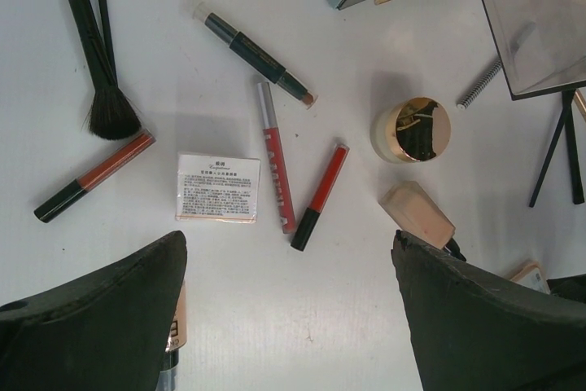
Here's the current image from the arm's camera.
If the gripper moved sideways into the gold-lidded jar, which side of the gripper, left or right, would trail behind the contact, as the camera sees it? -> Left
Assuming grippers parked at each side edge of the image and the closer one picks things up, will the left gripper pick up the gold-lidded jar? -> No
